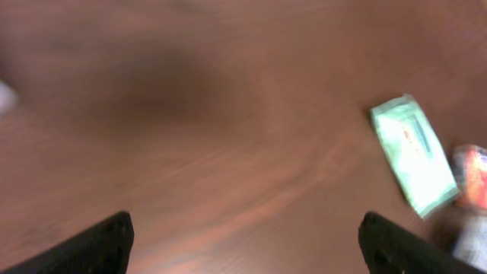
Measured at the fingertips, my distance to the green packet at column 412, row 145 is 284 millimeters.
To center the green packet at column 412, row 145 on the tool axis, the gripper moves 200 millimeters to the right and 66 millimeters down.
